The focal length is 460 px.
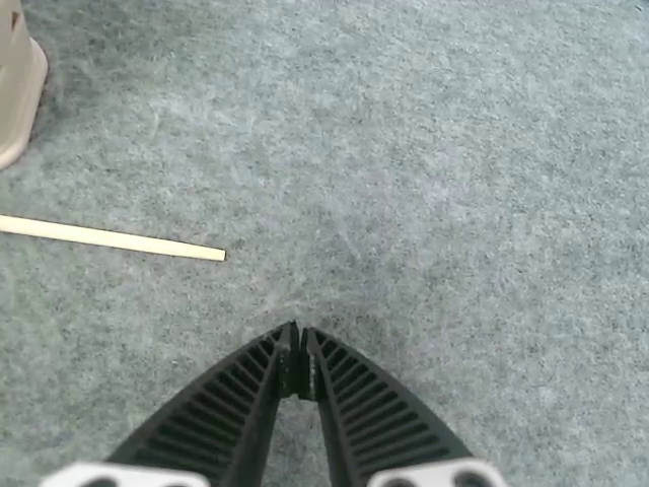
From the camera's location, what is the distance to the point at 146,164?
19.1 cm

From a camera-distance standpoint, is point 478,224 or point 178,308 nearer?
point 178,308

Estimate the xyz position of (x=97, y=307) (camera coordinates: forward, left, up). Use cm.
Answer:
(16.7, 8.6, -2.3)

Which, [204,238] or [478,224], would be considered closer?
[204,238]

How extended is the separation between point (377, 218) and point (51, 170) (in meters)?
0.138

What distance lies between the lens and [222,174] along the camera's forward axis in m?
0.200

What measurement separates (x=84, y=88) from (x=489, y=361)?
215 mm

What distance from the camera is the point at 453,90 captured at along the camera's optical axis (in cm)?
27.5

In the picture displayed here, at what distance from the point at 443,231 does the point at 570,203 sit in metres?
0.094

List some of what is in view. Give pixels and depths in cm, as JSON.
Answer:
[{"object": "basket", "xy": [15, 90], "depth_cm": 17.9}, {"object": "long chopstick", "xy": [112, 239], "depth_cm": 17.7}]

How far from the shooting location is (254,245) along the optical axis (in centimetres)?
19.2

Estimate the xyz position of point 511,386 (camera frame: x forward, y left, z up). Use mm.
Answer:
(209, -81, -64)

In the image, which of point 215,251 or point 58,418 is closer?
point 58,418

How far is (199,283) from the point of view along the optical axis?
17.9 cm

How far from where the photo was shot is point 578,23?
13.85 inches

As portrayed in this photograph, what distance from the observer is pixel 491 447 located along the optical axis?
0.193 meters

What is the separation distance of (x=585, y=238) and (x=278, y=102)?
0.187m

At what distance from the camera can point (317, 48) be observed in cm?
25.1
